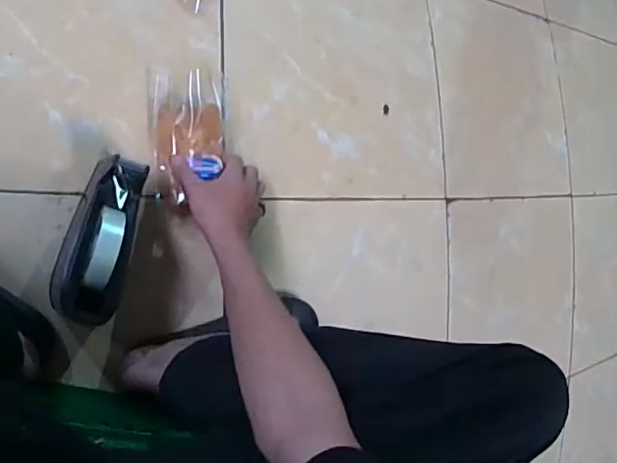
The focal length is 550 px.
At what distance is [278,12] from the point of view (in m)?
0.78

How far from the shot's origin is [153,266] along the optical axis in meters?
0.69

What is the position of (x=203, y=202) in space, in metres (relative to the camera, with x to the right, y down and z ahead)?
(-0.124, -0.034, 0.638)

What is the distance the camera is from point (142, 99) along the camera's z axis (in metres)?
0.68

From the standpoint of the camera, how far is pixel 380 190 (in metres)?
0.86

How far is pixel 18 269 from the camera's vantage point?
1.967 feet

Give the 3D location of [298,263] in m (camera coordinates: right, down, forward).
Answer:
(-0.014, 0.046, 0.789)

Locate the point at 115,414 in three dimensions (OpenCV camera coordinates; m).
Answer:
(-0.220, 0.227, 0.601)

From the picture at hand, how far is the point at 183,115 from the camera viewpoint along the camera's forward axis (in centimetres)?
68.1

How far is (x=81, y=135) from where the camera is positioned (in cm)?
64.2

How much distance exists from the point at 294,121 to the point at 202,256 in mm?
240

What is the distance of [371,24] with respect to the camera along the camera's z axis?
86.2 centimetres

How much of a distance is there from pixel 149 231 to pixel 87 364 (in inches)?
7.60

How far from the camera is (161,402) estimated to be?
0.58 m
